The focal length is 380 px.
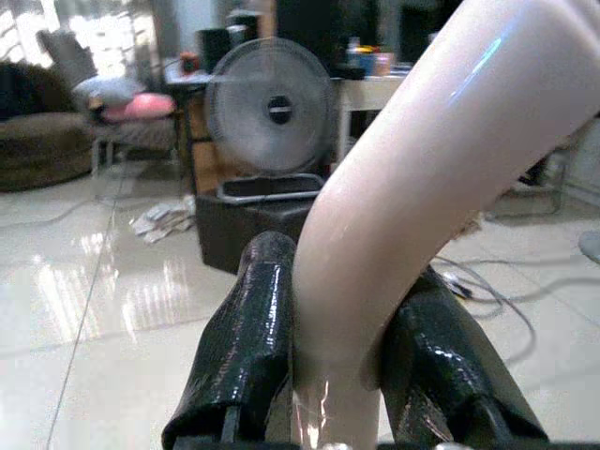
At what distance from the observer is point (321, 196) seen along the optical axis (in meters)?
0.068

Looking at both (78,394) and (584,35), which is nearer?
(584,35)

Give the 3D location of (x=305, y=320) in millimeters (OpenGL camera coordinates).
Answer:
(1, -18, -68)

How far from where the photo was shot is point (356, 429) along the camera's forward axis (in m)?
0.083

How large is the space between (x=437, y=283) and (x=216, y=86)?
114.8 centimetres

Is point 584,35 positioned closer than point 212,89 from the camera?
Yes

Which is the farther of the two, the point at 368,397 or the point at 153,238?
the point at 153,238

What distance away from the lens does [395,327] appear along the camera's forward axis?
65 mm

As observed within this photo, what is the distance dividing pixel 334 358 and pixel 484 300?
1.350 metres

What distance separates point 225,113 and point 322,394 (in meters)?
1.138

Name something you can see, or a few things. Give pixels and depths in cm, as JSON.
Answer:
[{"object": "round fan", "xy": [271, 111], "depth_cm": 116.2}]

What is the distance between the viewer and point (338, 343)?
68mm

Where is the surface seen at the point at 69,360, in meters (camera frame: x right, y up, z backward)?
(-0.628, -0.381, -1.036)

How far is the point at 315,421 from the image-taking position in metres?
0.080

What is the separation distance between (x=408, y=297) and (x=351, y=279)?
0.037 feet

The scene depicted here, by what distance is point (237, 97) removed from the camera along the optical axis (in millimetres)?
1129

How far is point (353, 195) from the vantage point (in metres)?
0.061

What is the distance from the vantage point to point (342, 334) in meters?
0.067
